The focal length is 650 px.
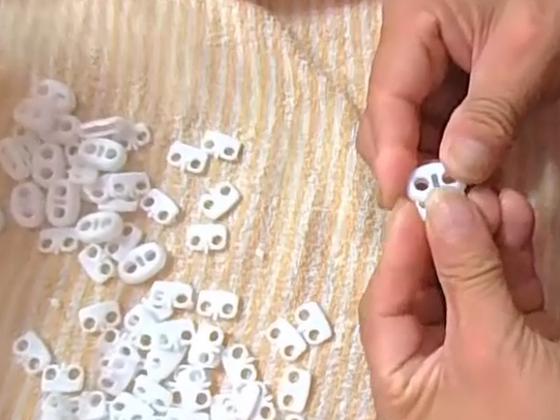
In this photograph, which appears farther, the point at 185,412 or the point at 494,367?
the point at 185,412

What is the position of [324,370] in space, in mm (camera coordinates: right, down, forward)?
(20, 71, 285)

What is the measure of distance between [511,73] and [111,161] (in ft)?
0.615

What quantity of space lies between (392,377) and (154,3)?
233 mm

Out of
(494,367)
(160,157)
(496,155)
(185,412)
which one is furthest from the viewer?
(160,157)

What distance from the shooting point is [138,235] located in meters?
0.315

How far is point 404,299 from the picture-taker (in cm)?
23.4

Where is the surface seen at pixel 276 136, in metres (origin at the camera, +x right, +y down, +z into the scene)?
(-0.001, -0.036, 0.325)

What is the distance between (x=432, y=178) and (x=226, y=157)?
12.0cm

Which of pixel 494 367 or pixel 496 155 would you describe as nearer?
pixel 494 367

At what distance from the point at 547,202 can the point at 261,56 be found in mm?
158

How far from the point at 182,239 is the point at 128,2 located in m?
0.132

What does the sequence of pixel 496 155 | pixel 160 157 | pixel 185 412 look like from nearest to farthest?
pixel 496 155 < pixel 185 412 < pixel 160 157

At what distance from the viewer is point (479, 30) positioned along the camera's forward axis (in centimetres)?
24.0

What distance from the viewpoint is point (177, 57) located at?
342mm

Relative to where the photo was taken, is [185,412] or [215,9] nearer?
[185,412]

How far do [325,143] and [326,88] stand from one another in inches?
1.10

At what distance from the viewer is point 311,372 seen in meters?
0.286

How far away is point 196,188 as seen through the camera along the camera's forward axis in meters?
0.320

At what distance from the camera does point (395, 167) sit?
23.6 centimetres

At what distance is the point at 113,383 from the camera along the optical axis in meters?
0.291

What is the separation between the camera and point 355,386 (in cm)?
28.3

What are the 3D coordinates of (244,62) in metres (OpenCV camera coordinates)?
(-0.017, -0.075, 0.340)
